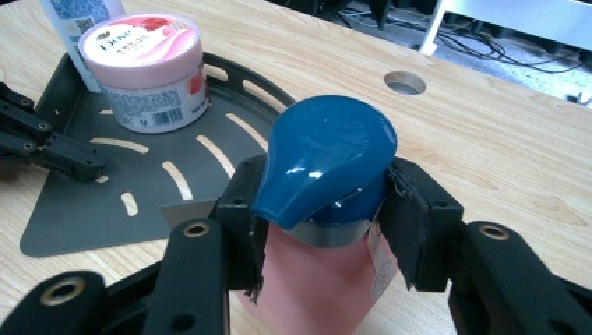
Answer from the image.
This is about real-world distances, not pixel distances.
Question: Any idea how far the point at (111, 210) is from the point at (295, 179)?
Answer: 20.7 centimeters.

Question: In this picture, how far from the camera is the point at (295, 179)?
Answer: 7.4 centimeters.

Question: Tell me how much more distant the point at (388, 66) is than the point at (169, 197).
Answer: 14.7 centimeters.

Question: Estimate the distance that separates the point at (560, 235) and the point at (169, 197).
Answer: 30.5 centimeters.

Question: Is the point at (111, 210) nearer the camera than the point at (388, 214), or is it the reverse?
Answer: The point at (388, 214).

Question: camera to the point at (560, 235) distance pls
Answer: 23.3 centimeters.

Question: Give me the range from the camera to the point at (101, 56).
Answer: 23.5 centimeters.

